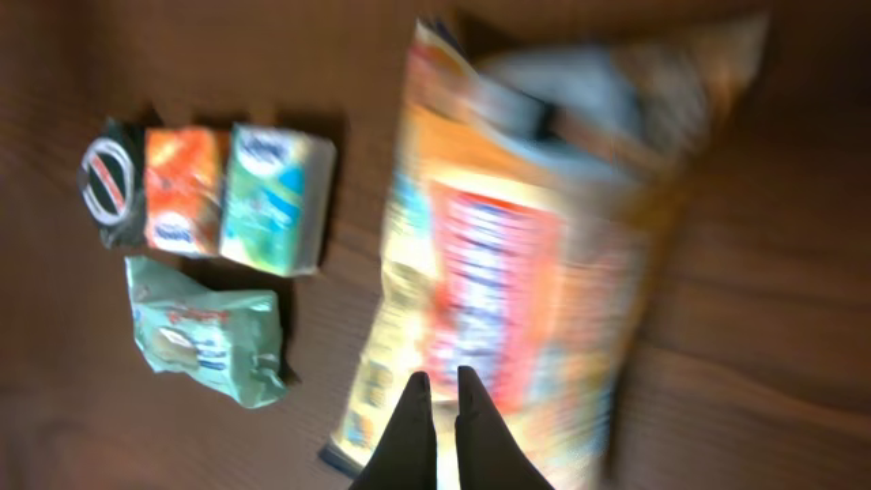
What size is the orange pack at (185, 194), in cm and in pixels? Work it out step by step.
Real size ~ 7.3 cm
Edges: (185, 128), (185, 253)
Size in the image = 253 - 128 = 125 px
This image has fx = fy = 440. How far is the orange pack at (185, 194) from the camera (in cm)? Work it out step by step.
Depth = focal length * real size / size in the image = 440 * 7.3 / 125 = 25.7 cm
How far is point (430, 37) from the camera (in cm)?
20.6
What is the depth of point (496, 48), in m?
0.21
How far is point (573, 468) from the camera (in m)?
0.19
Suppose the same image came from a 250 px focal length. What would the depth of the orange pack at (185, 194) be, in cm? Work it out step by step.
Depth = focal length * real size / size in the image = 250 * 7.3 / 125 = 14.6 cm
